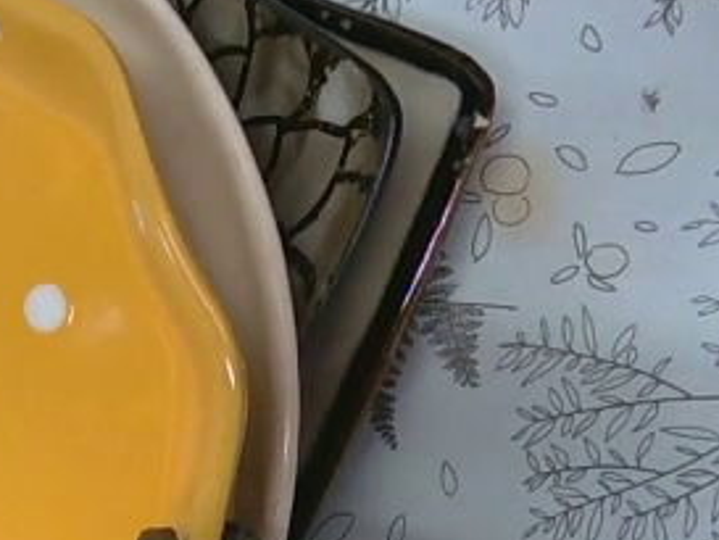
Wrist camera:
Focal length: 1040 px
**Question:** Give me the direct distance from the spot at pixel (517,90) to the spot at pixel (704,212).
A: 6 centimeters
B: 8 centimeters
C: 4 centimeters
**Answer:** C

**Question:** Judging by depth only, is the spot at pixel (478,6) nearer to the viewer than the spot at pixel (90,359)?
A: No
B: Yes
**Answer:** A

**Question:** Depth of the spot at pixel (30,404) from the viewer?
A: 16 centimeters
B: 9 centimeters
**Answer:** A

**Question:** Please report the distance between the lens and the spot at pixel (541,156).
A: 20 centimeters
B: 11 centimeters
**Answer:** A

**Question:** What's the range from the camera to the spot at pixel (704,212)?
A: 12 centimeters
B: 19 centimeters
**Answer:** B

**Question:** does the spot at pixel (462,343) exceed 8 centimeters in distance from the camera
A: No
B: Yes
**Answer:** B

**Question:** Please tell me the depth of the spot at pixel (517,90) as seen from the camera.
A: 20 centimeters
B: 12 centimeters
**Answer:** A

